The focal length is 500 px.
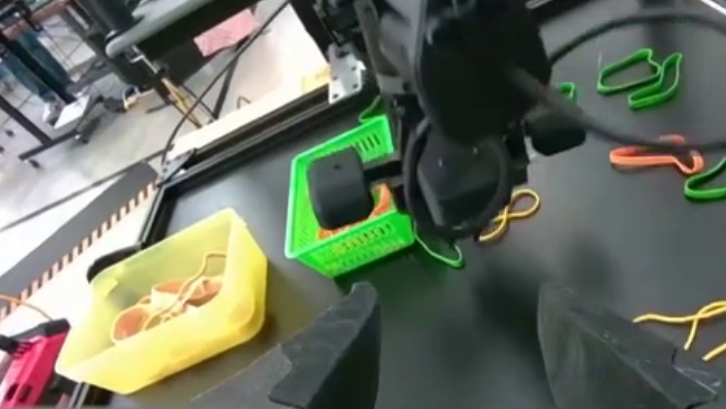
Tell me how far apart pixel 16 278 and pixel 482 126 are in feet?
11.646

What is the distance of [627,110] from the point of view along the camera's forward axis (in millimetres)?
440

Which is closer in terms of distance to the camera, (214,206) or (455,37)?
(455,37)

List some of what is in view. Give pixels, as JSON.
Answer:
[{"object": "green rubber band", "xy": [441, 250]}]

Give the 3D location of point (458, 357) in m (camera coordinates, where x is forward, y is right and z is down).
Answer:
(0.356, 0.070, 0.111)

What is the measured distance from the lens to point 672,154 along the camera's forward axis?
0.379 meters

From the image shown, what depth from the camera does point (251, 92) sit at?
3.366m

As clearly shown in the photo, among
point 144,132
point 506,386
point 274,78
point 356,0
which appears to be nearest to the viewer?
point 356,0

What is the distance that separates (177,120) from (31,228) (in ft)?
3.830

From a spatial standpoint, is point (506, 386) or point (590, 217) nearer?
point (506, 386)

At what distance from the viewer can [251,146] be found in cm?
73.2

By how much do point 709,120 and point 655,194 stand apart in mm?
90

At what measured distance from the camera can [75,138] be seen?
446.0 centimetres

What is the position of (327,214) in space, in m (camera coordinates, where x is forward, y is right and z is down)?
(0.324, -0.022, 0.007)

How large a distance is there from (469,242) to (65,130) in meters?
4.675

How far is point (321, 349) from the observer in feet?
0.243

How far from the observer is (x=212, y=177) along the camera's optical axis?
751mm

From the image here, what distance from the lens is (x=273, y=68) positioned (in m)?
3.465
